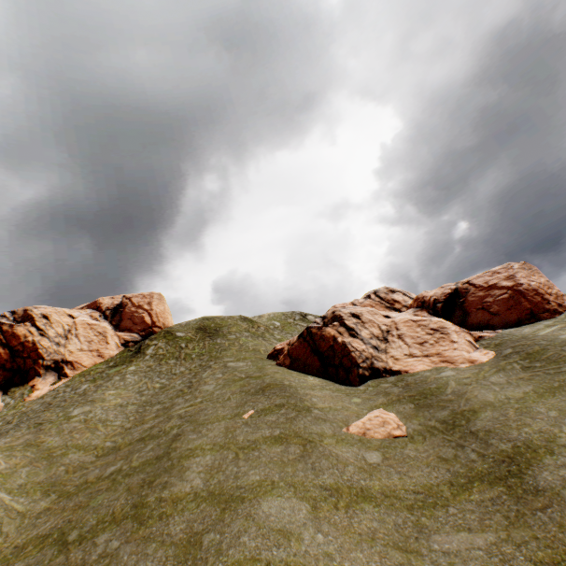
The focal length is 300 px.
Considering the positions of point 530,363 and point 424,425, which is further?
point 530,363

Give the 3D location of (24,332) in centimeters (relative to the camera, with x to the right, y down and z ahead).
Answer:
(-3173, 627, 3715)

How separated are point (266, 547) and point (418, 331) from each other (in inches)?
778

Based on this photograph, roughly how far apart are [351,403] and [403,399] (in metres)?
2.96

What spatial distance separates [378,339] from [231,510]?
1793 centimetres

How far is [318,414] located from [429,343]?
11339 millimetres

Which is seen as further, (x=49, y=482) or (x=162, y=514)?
(x=49, y=482)

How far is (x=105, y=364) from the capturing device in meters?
37.4

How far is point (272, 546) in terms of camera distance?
27.7ft

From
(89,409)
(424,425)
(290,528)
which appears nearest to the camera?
(290,528)

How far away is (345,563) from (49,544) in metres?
11.0

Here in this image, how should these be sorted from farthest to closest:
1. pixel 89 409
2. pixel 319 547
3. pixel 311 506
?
pixel 89 409 → pixel 311 506 → pixel 319 547

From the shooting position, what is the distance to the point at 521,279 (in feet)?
79.2

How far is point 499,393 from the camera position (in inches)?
557

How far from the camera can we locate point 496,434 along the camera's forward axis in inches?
451

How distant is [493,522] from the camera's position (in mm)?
8506

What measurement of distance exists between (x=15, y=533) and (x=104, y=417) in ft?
34.4

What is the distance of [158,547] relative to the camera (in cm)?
942

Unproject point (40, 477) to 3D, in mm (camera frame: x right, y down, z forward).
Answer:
(-12831, 10373, 15971)

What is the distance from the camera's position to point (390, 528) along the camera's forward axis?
9.10 m

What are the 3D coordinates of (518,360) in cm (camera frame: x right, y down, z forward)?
(1339, 443, 1676)

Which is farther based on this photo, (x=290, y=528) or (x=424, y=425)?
(x=424, y=425)

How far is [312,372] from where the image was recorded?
961 inches
